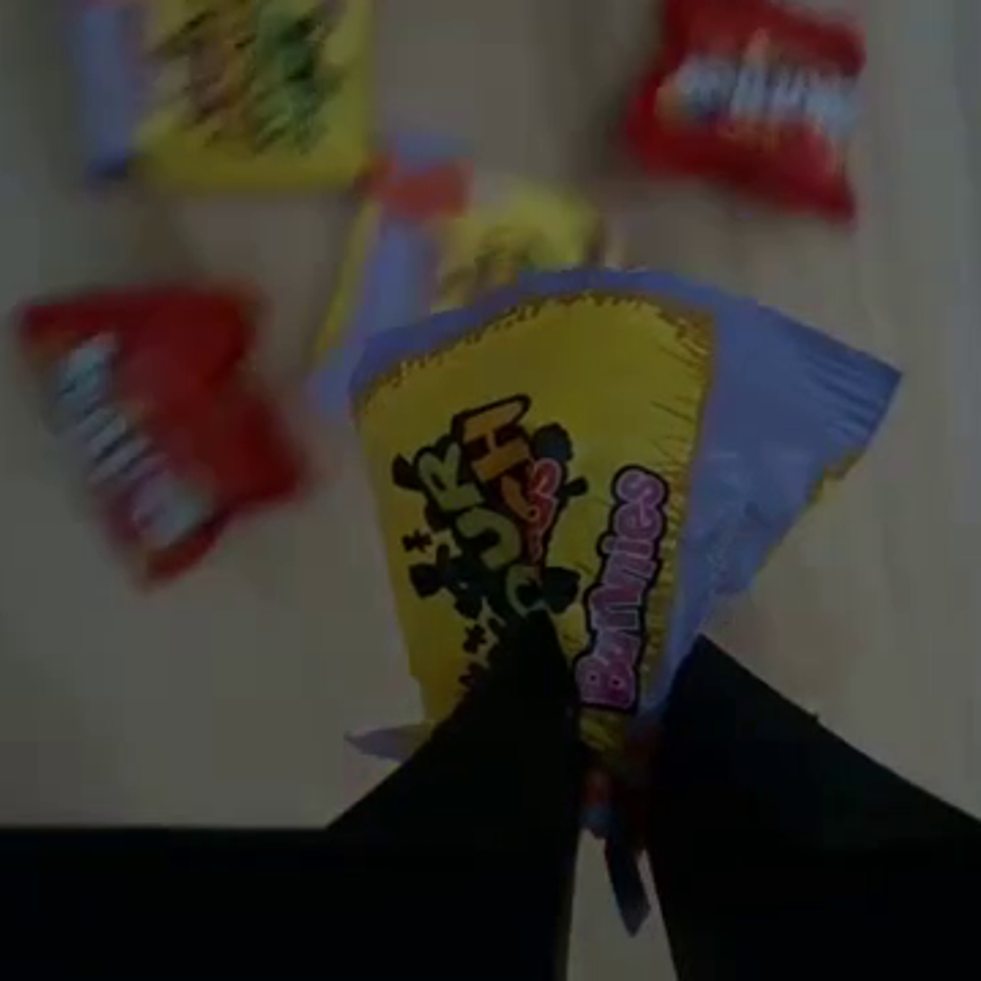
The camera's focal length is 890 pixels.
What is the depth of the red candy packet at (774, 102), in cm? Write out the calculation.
True size ≈ 6.2 cm
Edge pixels: (653, 69), (850, 124)
Size in the image = √((850 − 653)² + (124 − 69)²) = 205 px
Depth = focal length × true size ÷ size in the image = 890 × 6.2 ÷ 205 = 26.9 cm
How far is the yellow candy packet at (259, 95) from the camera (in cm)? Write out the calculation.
True size ≈ 6.7 cm
Edge pixels: (85, 95), (369, 95)
Size in the image = 369 − 85 = 284 px
Depth = focal length × true size ÷ size in the image = 890 × 6.7 ÷ 284 = 21.0 cm
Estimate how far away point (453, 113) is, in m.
0.25
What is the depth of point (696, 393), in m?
0.09
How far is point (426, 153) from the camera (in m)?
0.24
